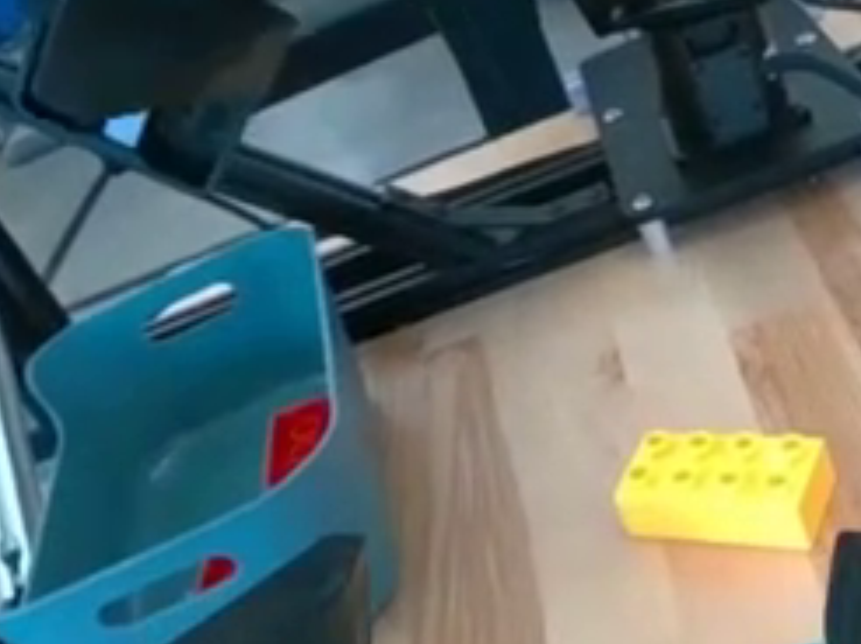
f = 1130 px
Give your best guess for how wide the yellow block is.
1.4 inches

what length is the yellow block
2.7 inches

